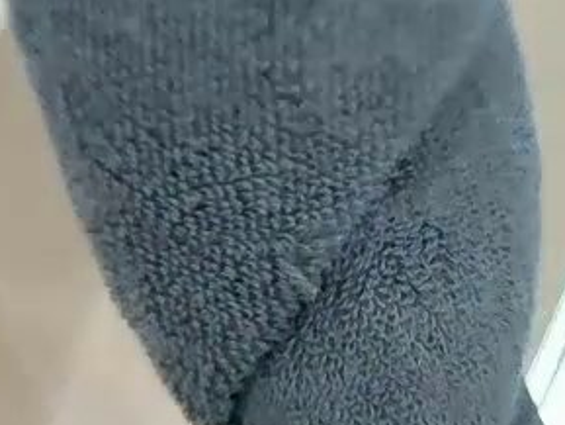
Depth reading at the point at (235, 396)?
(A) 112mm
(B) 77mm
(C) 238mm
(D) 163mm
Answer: A
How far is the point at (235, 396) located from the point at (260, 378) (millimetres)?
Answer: 7mm.
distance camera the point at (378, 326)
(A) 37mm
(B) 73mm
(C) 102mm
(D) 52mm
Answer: C
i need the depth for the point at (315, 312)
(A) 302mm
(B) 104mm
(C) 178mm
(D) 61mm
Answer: B
